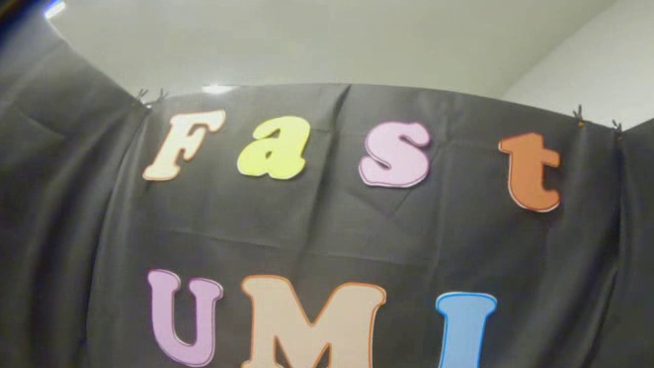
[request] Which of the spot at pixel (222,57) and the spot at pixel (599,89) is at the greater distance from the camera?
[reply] spot at pixel (222,57)
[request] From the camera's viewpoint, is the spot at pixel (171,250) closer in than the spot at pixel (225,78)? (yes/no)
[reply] yes
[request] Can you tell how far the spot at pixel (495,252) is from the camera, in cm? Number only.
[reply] 72.8
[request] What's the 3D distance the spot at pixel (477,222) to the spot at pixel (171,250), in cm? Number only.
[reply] 89.5
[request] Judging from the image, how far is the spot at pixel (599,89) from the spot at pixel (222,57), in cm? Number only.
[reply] 256.5
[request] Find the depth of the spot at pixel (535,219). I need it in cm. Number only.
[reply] 74.3
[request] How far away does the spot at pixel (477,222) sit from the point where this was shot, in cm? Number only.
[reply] 76.5
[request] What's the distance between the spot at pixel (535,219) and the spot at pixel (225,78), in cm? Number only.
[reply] 271.2
